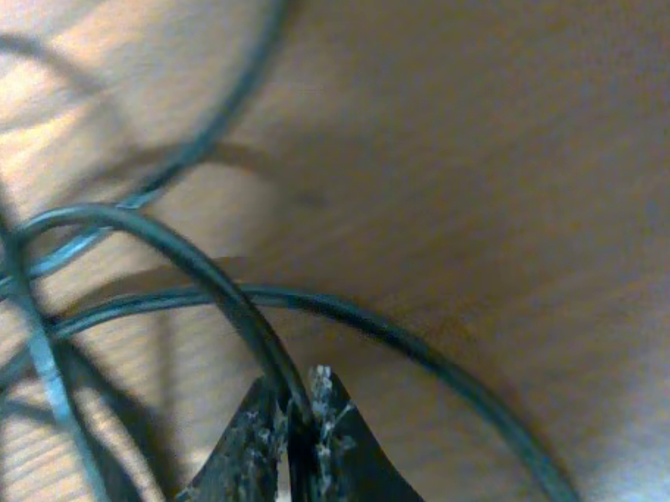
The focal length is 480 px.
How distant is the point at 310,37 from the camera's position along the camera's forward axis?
104mm

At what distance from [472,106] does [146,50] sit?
7.9cm

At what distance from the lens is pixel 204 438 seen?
4.38 inches

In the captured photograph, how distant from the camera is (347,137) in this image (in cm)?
10.2

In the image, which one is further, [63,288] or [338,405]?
[63,288]

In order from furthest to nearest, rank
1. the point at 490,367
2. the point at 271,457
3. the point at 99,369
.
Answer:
the point at 99,369 → the point at 490,367 → the point at 271,457

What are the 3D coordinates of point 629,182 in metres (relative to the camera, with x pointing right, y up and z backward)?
(0.052, 0.012, -0.090)

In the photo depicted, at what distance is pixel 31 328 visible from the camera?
4.88 inches

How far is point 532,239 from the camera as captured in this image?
94mm

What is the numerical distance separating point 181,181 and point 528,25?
8.0 centimetres

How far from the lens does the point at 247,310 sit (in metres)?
0.108

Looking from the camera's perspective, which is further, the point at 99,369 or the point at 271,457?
the point at 99,369

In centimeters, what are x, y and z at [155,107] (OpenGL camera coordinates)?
(-4.5, 3.5, -11.3)

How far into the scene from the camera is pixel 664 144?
3.49 inches

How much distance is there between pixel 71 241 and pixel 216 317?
0.155ft

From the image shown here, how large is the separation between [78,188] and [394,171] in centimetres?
8.2

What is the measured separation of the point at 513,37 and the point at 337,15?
36 mm

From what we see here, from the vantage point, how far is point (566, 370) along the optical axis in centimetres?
9.3

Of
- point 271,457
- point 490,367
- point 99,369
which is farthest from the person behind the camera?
point 99,369

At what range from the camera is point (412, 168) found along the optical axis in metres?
0.099

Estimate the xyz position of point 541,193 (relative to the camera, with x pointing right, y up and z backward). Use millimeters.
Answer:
(38, 11, -93)

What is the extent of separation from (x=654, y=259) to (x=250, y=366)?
81 mm
